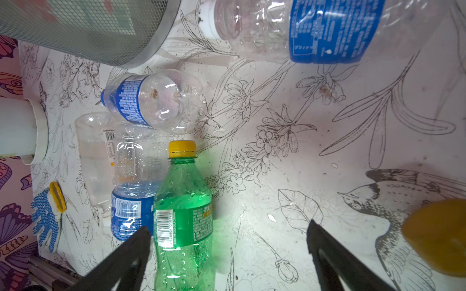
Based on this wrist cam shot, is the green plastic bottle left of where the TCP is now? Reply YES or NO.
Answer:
YES
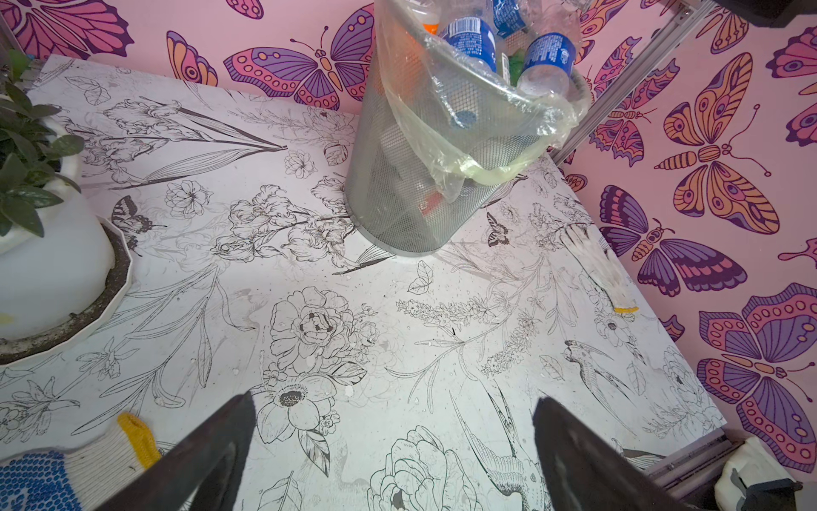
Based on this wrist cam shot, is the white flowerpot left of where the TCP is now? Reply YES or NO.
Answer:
YES
